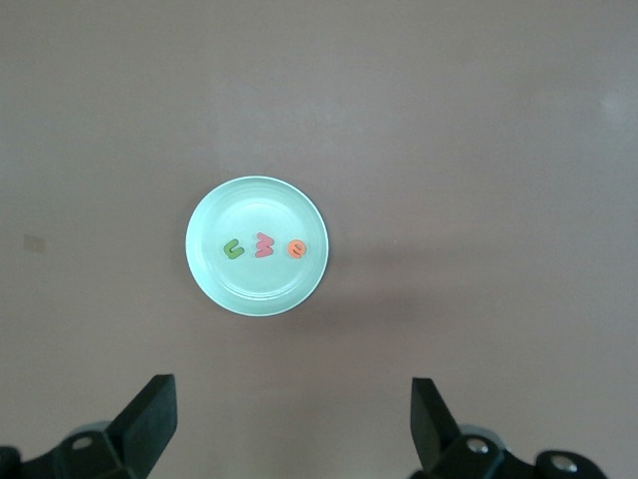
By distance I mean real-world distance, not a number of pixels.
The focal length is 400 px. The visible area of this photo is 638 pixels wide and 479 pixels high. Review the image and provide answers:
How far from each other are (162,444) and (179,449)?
1.923 ft

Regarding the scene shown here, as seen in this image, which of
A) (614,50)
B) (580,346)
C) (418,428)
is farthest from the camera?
(580,346)

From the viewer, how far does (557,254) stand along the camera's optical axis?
58.2 centimetres

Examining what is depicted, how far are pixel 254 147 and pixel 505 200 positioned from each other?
0.37 m

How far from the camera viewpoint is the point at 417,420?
0.457 ft

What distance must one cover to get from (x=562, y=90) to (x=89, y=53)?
25.76 inches

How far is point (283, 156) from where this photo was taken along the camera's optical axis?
0.56 metres

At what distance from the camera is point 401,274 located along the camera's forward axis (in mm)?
587

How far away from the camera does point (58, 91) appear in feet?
1.81

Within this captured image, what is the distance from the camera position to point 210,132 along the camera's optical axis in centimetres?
56.0

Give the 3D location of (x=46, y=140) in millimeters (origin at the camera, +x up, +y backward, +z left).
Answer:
(139, -563, 384)

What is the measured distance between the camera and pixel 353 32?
1.766 ft

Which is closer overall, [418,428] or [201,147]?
[418,428]

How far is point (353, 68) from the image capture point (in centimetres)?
54.5

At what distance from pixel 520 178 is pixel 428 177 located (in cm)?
13.3

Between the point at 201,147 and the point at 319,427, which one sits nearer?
the point at 201,147

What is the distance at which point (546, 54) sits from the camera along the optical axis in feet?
1.77

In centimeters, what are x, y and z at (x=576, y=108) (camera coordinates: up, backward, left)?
(18.3, -55.1, -36.1)

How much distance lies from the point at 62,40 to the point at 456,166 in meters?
0.57

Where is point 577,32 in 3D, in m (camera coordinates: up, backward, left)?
(0.283, -0.536, -0.353)

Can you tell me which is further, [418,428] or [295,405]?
[295,405]

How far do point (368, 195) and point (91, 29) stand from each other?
44.0 centimetres

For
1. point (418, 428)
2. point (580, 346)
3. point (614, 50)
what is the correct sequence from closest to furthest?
point (418, 428)
point (614, 50)
point (580, 346)
